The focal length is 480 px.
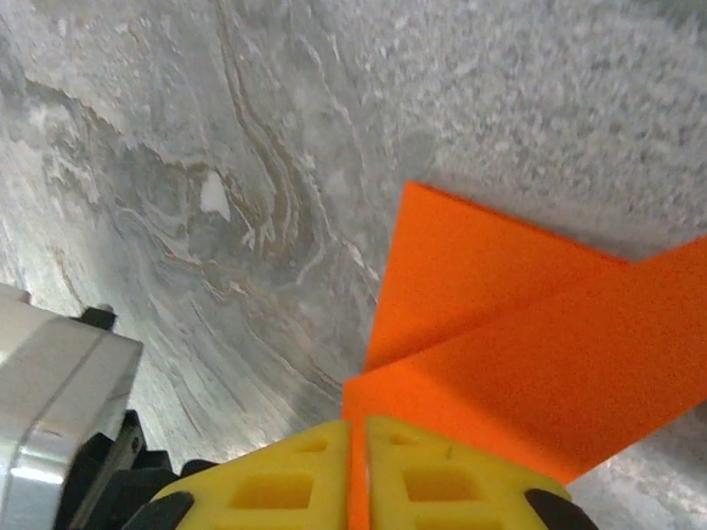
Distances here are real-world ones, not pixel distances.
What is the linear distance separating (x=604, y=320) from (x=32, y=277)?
0.447 m

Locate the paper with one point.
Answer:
[510,321]

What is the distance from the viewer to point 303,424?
171mm

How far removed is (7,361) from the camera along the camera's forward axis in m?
0.099

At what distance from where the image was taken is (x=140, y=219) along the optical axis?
0.238 metres

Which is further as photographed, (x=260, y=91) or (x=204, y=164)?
(x=204, y=164)

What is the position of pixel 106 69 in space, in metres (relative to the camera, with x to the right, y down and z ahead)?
(-0.127, -0.100, 0.240)

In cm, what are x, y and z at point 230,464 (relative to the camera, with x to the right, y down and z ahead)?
(-1.9, 3.1, 7.3)

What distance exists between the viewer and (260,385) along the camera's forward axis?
186mm

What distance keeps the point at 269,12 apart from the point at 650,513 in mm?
167

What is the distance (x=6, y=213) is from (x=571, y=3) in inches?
19.43

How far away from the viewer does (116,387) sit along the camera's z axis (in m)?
0.106

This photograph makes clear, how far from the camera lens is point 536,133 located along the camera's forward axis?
0.100 meters

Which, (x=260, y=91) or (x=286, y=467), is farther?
(x=260, y=91)

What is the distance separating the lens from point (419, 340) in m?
0.126

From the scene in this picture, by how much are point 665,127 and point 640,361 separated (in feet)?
0.138

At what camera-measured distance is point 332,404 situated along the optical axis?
15.8 cm

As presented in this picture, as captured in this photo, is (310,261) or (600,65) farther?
(310,261)
